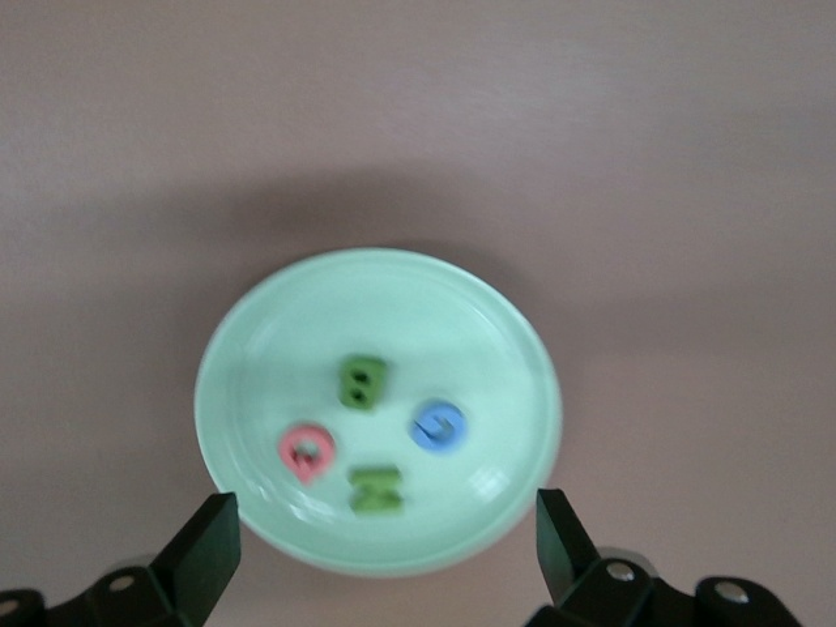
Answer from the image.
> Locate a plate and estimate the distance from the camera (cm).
(393, 301), 28 centimeters
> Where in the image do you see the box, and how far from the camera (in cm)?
I'd need a view that shows the box, and this one doesn't.
